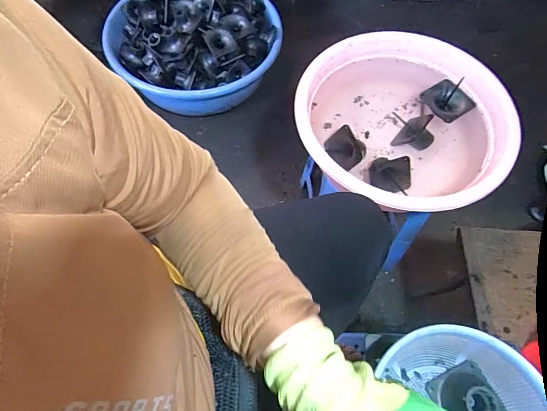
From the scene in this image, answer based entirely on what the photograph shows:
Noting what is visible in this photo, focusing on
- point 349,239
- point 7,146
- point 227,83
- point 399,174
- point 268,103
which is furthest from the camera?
point 268,103

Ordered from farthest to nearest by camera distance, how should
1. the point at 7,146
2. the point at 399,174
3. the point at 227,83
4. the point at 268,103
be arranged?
the point at 268,103, the point at 227,83, the point at 399,174, the point at 7,146

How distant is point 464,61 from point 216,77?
78.1 centimetres

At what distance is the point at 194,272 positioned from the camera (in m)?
0.301

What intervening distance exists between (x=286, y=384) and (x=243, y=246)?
10.5cm

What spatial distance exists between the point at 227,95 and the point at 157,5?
0.434 m

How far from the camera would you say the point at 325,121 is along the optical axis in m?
0.811

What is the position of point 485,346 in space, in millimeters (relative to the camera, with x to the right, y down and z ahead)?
(324, 216, 550)

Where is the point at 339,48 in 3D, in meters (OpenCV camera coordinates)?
(0.145, -0.344, 0.788)

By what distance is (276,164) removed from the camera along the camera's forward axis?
137.8 cm

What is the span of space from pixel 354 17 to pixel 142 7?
105.2cm

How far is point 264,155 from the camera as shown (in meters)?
1.410

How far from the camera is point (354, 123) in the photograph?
2.723 feet

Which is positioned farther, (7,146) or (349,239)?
(349,239)

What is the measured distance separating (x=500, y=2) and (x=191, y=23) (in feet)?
4.725

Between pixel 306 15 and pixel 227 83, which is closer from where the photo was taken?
pixel 227 83

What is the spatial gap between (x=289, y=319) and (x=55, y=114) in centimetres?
18.2

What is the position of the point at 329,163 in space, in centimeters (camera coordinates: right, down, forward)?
(10.1, -7.6, 64.9)

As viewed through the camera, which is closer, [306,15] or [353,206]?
[353,206]

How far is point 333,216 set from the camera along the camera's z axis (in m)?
0.535

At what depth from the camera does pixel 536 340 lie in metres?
0.656

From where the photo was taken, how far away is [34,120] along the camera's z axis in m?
0.146

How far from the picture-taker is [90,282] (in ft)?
0.534
